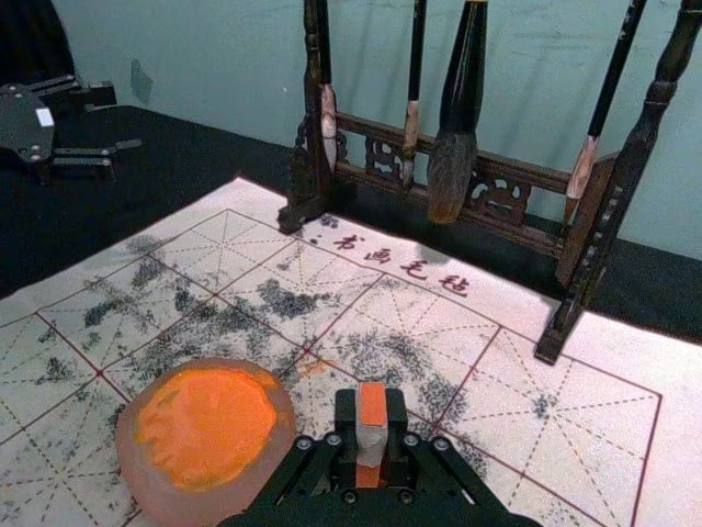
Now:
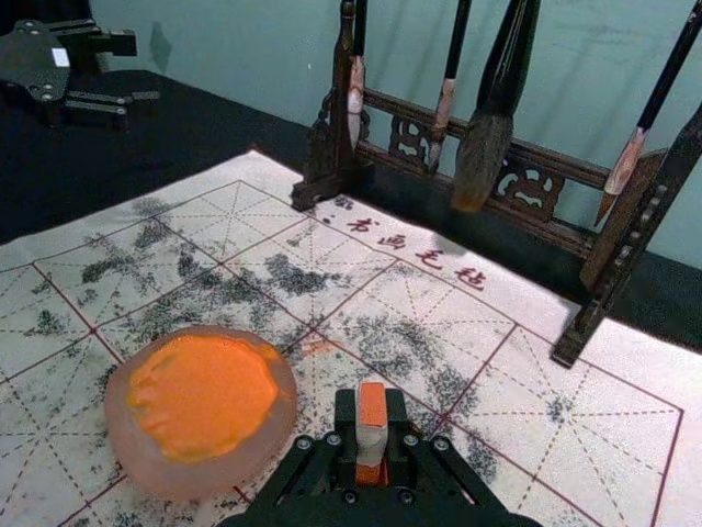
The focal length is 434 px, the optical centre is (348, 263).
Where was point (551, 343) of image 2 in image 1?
[534, 341]
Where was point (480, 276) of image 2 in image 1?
[464, 282]
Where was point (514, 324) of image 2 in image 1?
[499, 326]
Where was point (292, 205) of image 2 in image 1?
[279, 229]
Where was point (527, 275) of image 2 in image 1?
[508, 276]
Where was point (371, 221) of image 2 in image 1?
[356, 237]
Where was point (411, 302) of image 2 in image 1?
[399, 315]
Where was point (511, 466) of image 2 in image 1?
[500, 465]
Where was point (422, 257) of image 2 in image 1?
[407, 269]
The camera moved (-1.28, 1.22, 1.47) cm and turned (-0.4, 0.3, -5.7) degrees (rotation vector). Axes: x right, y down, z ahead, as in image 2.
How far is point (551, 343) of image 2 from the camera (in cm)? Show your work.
Match in image 1: (534, 341)
Lens distortion: small
Without the rotation = (534, 341) rotated by (0.4, -0.3, 5.7) degrees = (523, 356)
Disparity in x = 523 - 551 = -28 px
Pixels from centre = 523 - 348 = 175 px
Depth = (focal length * move right - pixels from centre * move ahead) / disparity = (434 * (-1.28) - 175 * 1.47) / (-28) = (-555.52 - 257.25) / (-28) = -812.77 / (-28) = 29.0 cm
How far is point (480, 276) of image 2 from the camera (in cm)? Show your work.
Match in image 1: (464, 282)
Lens distortion: small
Without the rotation = (464, 282) rotated by (0.4, -0.3, 5.7) degrees = (459, 290)
Disparity in x = 459 - 480 = -21 px
Pixels from centre = 459 - 348 = 111 px
Depth = (focal length * move right - pixels from centre * move ahead) / disparity = (434 * (-1.28) - 111 * 1.47) / (-21) = (-555.52 - 163.17) / (-21) = -718.69 / (-21) = 34.2 cm
